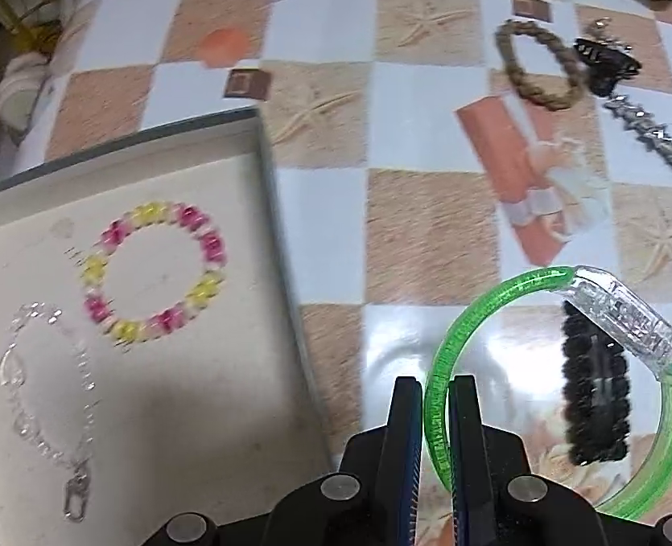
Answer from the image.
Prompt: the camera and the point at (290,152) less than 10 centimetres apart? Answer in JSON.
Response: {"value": false}

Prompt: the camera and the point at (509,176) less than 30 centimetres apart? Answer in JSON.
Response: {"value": true}

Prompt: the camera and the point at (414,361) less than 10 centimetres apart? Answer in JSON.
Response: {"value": false}

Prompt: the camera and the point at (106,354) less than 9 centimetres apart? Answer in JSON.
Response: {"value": false}

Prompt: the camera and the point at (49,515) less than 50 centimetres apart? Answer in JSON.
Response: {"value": true}

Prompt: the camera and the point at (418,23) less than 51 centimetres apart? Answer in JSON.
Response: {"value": true}

